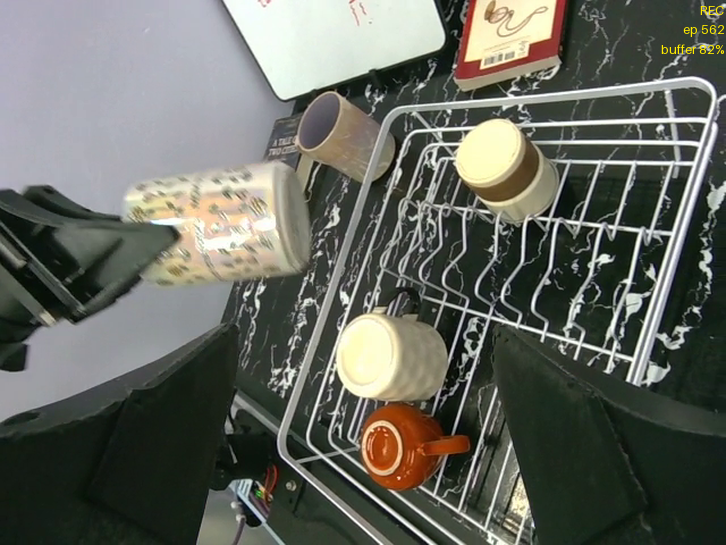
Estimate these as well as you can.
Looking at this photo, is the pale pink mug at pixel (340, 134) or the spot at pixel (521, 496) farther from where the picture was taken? That's the pale pink mug at pixel (340, 134).
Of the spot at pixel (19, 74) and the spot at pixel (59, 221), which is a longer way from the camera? That would be the spot at pixel (19, 74).
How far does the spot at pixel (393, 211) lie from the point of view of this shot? Roughly 61.6 centimeters.
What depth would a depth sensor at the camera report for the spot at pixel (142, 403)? I'd estimate 8.6 centimeters.
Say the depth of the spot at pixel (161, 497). It's roughly 9.4 centimeters from the lens.
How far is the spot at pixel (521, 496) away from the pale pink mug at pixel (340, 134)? Best guess: 45.2 centimeters.
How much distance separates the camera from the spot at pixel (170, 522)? The depth is 9.9 centimeters.
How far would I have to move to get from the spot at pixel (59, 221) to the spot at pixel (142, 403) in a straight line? My estimate is 27.3 centimeters.
